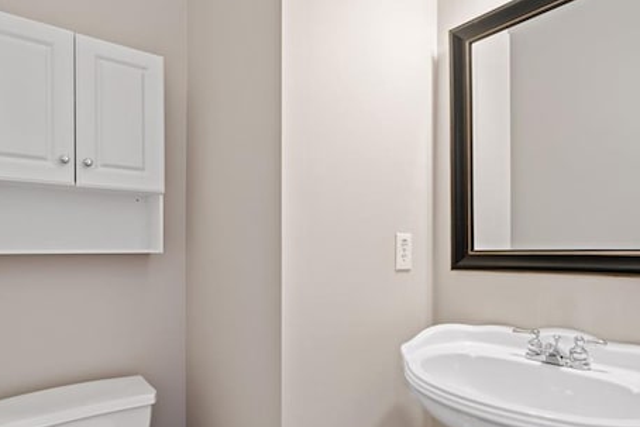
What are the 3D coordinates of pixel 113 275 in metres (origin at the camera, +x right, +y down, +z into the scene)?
(-0.76, 0.23, 1.45)

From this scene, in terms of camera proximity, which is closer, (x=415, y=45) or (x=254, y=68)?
(x=254, y=68)

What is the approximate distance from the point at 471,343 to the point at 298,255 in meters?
0.59

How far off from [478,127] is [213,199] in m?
0.92

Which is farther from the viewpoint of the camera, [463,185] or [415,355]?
[463,185]

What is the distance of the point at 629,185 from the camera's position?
45.4 inches

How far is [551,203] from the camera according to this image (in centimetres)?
128

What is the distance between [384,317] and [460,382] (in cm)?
28

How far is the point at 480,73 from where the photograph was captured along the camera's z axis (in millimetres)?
1441

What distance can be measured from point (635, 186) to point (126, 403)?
5.04ft

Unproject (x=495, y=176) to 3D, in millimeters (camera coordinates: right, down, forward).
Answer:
(549, -111, 1393)

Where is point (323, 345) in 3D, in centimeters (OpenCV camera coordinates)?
(1, 38, 118)

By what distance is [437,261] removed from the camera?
4.97ft

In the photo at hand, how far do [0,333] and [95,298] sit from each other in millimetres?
296

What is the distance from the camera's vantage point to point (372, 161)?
52.5 inches

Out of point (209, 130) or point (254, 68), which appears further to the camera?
point (209, 130)

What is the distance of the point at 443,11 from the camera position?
1.56 m

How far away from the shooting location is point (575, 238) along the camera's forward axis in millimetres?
1222

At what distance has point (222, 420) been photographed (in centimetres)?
135

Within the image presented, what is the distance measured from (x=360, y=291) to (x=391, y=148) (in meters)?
0.47

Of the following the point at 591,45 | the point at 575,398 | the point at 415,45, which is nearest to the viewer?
the point at 575,398

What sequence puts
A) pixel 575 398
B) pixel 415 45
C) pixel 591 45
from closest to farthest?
pixel 575 398 → pixel 591 45 → pixel 415 45

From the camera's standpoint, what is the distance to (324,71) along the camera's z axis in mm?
1220
